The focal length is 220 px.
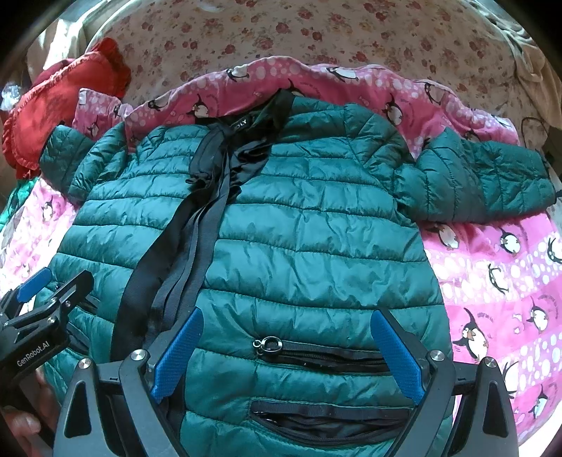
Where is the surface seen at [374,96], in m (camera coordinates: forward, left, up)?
(0.270, -0.152, 0.252)

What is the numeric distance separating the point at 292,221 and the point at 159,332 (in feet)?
0.467

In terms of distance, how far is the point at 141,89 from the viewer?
331mm

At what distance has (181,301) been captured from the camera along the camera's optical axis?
0.461 ft

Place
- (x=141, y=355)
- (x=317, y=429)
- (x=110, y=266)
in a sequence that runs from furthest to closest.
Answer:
(x=110, y=266), (x=317, y=429), (x=141, y=355)

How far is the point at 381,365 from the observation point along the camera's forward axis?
0.117 meters

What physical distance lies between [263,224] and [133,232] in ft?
0.446

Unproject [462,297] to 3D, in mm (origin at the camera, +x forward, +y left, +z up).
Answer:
(162, -185, -51)

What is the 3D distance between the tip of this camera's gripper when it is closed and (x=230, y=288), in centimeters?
4.4

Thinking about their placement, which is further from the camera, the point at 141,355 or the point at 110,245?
the point at 110,245

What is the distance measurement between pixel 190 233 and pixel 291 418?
0.535ft

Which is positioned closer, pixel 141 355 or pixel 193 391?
pixel 141 355

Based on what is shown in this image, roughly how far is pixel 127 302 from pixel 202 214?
0.104 meters

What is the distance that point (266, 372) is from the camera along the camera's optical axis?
0.390 ft

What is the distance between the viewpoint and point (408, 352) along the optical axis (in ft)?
0.227

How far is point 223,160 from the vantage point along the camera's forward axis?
25.7cm

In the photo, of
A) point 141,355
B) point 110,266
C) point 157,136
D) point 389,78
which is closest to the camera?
point 141,355

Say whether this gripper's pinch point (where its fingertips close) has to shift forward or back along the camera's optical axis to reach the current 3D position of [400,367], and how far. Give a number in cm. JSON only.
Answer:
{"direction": "back", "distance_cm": 5.8}

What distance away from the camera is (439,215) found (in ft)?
0.649

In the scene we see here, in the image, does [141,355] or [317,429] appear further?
[317,429]

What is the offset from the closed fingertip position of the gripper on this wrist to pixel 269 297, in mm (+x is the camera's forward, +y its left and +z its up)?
(16, 10, 3)

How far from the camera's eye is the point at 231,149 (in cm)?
27.9

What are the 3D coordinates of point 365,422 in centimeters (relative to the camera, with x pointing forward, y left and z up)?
(9.8, -5.3, -11.2)

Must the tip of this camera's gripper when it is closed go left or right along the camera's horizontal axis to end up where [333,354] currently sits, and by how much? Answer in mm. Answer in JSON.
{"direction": "right", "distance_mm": 31}

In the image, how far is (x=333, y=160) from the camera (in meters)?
0.254

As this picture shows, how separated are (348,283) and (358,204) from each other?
9.2cm

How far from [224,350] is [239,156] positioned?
8.91 inches
